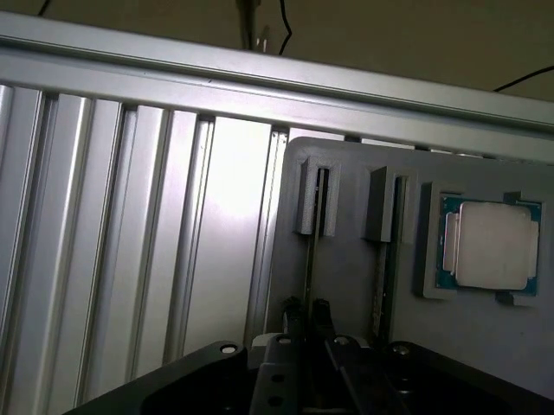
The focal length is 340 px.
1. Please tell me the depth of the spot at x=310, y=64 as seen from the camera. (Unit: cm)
18.1 centimetres.
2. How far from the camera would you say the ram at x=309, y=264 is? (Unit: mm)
159 millimetres.
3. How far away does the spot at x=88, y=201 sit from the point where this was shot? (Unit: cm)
17.2 centimetres.
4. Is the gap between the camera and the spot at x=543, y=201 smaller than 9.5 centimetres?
No.
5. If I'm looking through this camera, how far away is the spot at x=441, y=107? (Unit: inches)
7.4 inches.
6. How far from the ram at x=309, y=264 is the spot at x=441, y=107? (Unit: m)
0.115 metres.
